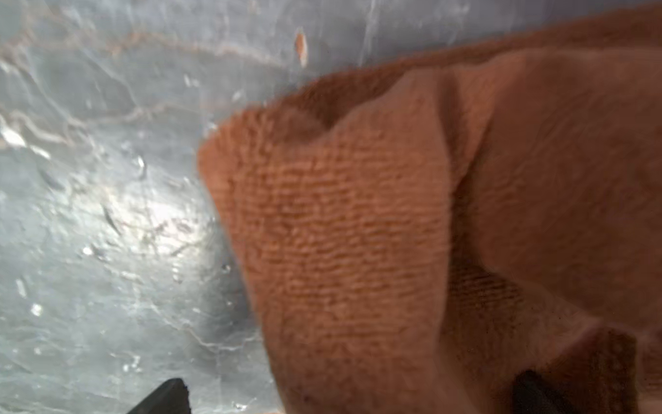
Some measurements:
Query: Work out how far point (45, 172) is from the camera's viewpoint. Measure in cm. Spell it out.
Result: Nine centimetres.
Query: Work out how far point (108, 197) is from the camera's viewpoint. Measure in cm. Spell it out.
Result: Nine centimetres.
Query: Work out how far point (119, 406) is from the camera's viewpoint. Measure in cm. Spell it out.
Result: Eleven centimetres.
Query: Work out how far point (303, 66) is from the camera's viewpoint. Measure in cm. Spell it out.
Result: Eight centimetres.
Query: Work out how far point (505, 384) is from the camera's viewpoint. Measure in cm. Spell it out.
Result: Eight centimetres.
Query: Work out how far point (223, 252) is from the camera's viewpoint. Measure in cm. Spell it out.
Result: Ten centimetres.
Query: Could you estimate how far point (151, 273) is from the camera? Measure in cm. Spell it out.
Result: Ten centimetres.
